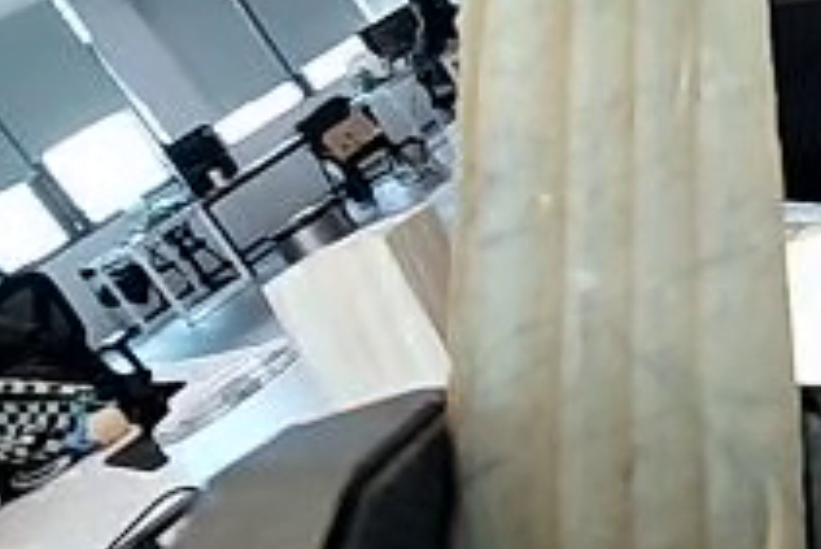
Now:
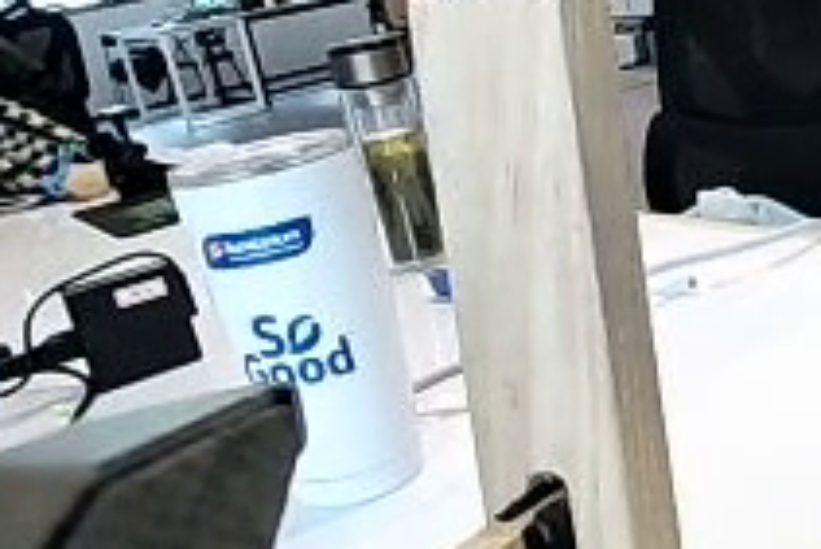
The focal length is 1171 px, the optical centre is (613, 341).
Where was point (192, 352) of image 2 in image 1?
out of view
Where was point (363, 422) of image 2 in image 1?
out of view
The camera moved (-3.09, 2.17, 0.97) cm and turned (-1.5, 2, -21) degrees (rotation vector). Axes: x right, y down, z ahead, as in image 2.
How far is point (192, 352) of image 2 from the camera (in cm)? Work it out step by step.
In image 1: out of view, so can't triangulate
Estimated depth ≈ 83.3 cm
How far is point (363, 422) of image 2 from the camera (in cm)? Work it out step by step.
In image 1: out of view, so can't triangulate
Estimated depth ≈ 56.1 cm
